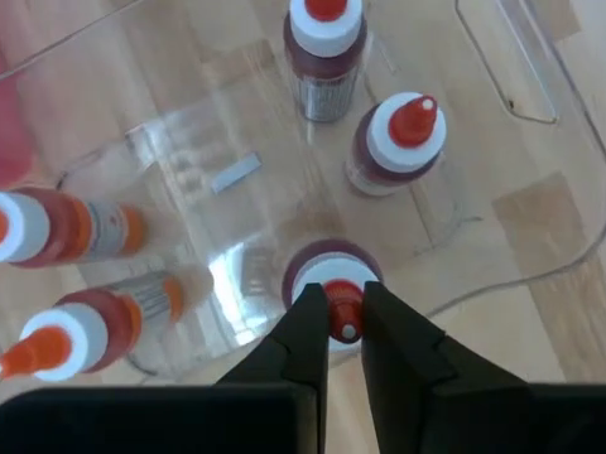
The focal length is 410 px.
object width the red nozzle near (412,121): 1.7 centimetres.
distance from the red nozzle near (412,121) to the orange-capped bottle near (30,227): 14.7 centimetres.
